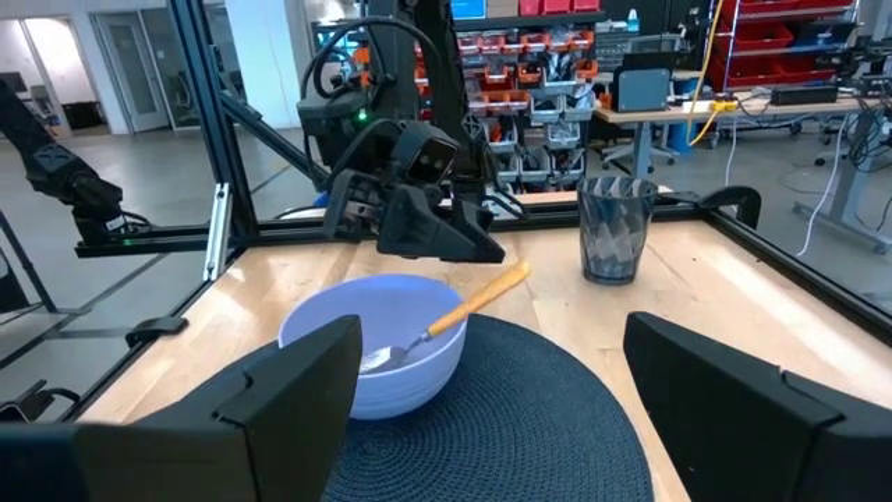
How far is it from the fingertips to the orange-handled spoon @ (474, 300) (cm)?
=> Close to 24.3 cm.
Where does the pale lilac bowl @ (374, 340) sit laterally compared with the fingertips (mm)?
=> It's 80 mm to the left.
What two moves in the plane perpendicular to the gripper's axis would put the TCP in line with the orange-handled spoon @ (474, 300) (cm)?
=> It's 1.0 cm to the right and 10.1 cm down.
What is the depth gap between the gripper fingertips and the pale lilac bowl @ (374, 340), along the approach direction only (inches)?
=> About 10.6 in along the axis.
